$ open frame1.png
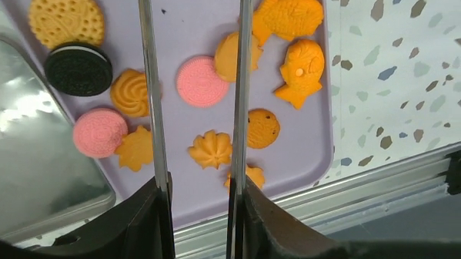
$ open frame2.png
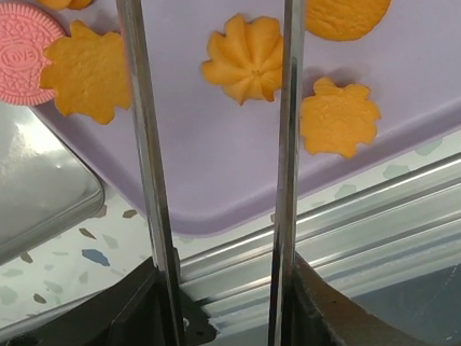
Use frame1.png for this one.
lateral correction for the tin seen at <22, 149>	left
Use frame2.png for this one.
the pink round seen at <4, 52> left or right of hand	left
